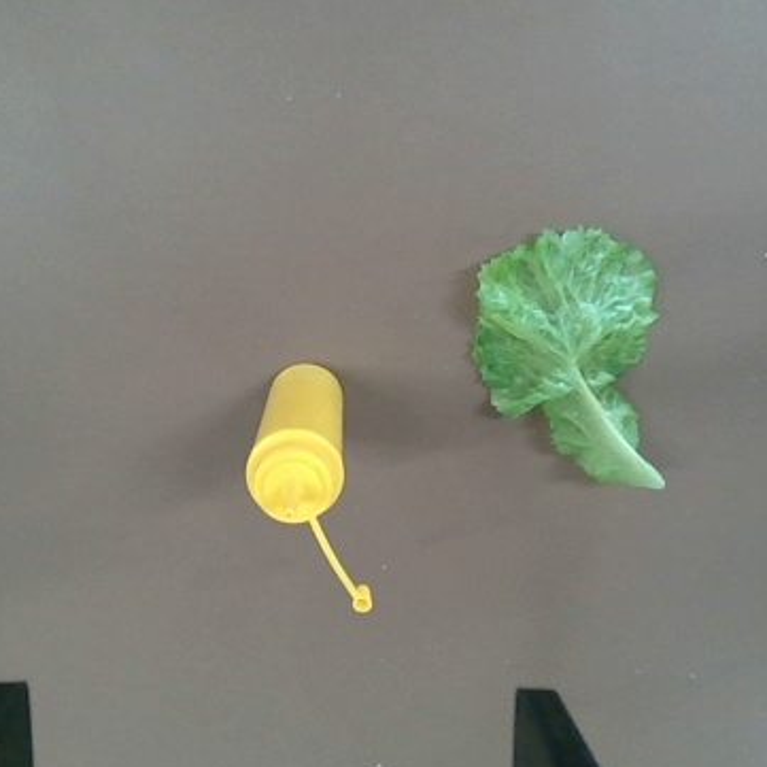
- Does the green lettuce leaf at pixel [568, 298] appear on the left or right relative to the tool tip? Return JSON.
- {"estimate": "right"}
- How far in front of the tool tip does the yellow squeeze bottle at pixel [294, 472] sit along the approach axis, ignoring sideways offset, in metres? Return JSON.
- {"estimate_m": 0.223}
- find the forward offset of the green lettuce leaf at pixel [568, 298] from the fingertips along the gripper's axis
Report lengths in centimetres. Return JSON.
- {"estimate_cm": 34.0}
